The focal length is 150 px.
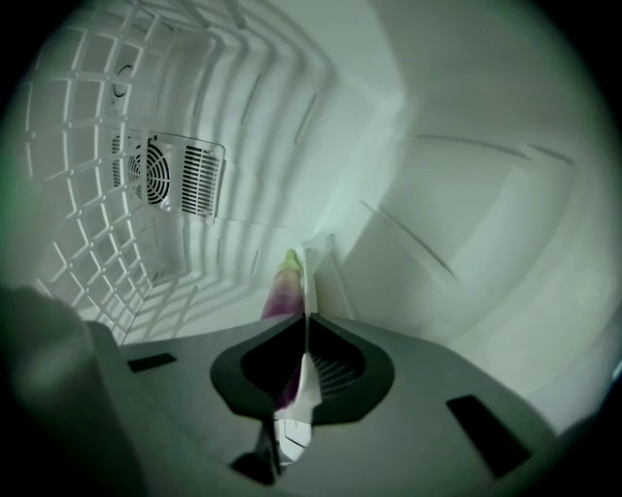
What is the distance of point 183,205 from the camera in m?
0.161

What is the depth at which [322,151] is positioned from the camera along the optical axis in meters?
0.148

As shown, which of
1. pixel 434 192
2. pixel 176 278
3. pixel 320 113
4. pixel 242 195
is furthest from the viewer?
pixel 176 278

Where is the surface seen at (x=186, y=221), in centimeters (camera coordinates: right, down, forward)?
(-18.5, -3.5, 17.6)

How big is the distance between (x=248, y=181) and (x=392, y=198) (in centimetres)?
15.6

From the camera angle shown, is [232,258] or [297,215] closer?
[297,215]

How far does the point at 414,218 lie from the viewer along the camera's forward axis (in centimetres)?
8.0

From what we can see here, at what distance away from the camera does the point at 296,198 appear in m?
0.178

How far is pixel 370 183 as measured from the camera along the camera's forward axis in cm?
12.7

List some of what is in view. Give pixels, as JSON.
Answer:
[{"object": "eggplant", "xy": [283, 292]}]

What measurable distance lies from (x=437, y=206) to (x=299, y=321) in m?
0.115

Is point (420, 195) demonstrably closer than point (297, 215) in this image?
Yes

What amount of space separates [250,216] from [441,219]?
0.199 meters

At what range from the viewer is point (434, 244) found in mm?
64

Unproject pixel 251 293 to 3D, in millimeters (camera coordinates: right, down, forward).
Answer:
(-115, 91, 259)

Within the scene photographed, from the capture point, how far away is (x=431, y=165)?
72mm

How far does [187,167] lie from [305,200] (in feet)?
0.516

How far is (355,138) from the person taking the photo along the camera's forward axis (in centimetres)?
13.8
